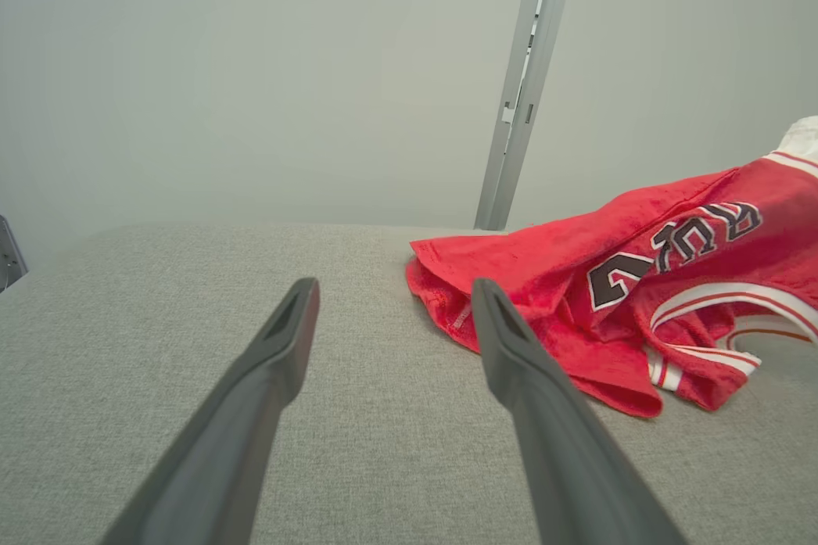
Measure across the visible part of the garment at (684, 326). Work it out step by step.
Physical size ~ 16.8 cm
Opposite edges: (641, 189), (710, 409)
Apparent size = sqrt((710 - 641)**2 + (409 - 189)**2) = 231 px
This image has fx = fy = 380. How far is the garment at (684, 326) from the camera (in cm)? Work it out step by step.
Depth = focal length * physical size / apparent size = 380 * 16.8 / 231 = 27.6 cm
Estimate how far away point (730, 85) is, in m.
0.725
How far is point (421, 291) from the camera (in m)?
0.332
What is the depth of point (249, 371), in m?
0.073
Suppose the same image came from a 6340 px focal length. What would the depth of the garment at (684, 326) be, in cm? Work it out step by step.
Depth = focal length * physical size / apparent size = 6340 * 16.8 / 231 = 461.1 cm
